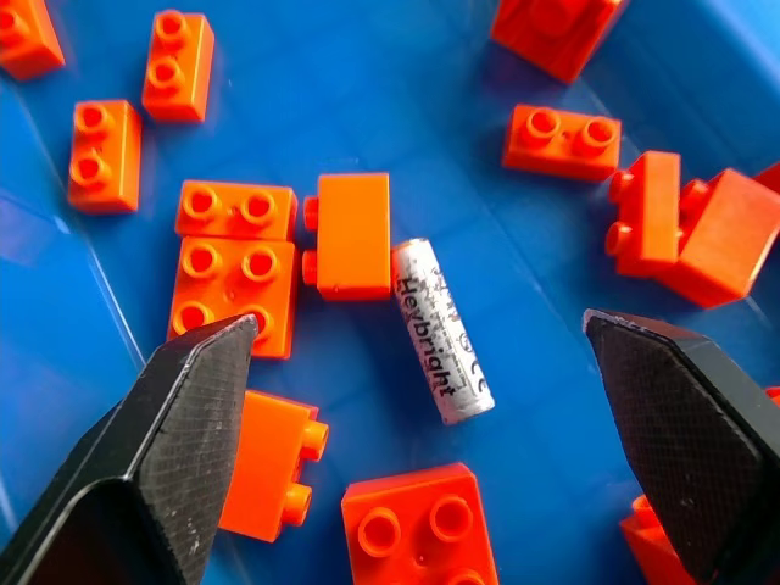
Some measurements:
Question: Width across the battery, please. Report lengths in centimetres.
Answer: 1.3 cm

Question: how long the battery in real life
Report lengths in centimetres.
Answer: 4.5 cm

